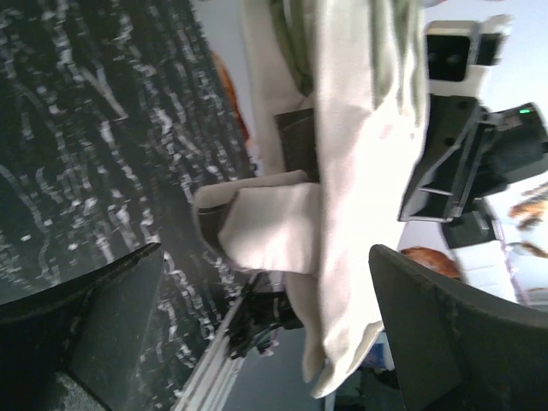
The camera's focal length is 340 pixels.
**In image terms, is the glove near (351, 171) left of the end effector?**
No

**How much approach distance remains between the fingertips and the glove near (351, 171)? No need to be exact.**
0.03 m along the approach axis.

